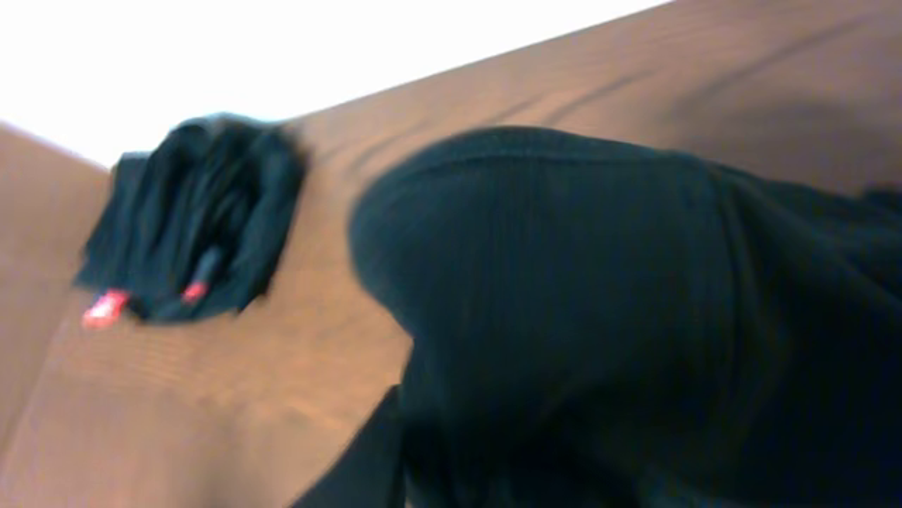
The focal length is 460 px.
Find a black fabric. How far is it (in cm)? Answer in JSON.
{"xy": [205, 192], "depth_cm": 46.4}
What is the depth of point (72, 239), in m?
0.769
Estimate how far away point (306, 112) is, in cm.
56.3
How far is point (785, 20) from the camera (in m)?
0.299
